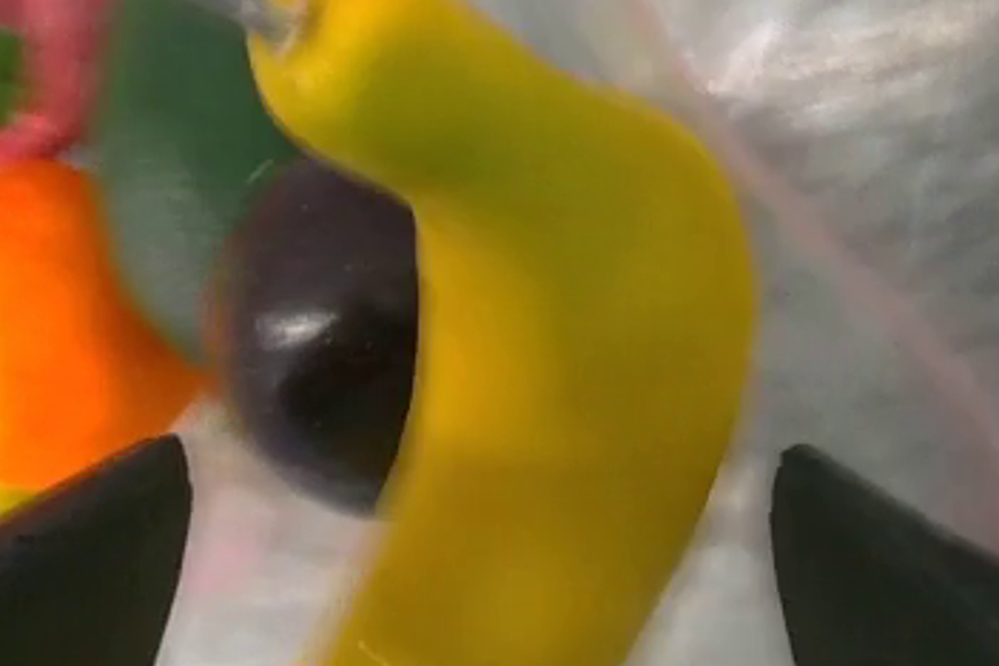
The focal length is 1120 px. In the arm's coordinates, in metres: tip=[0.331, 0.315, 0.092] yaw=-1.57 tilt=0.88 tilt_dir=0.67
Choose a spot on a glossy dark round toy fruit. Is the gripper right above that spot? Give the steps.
Glossy dark round toy fruit: at (314, 286)
Where the gripper would land: (471, 474)
Error right in the picture: about -0.027 m
Error up in the picture: about 0.023 m
Picture right, in the arm's axes = (cos(yaw), sin(yaw)) = (cos(-1.57), sin(-1.57)) = (0.001, -1.000)
Picture up, in the arm's axes = (-sin(yaw), cos(yaw)) = (1.000, 0.001)
Move = error right * picture right + error up * picture up = -0.027 * (0.001, -1.000) + 0.023 * (1.000, 0.001) = (0.023, 0.027) m
Goal = tip + move = (0.331, 0.315) + (0.023, 0.027) = (0.354, 0.342) m
Distance to move = sqrt(0.023^2 + 0.027^2) = 0.035 m
Lined up (within 0.02 m)? 0.035 >= 0.02, so no
